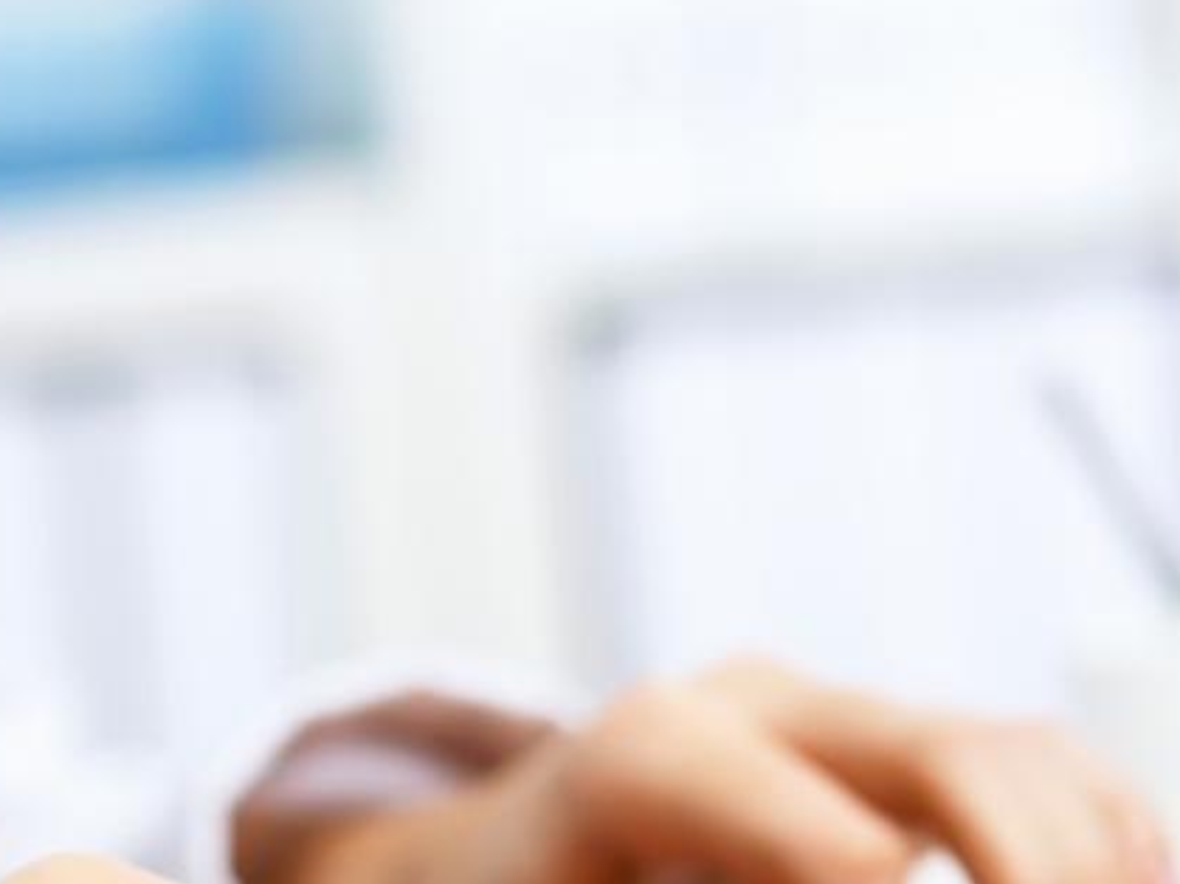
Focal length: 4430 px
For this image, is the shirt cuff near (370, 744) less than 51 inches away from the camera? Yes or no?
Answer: yes
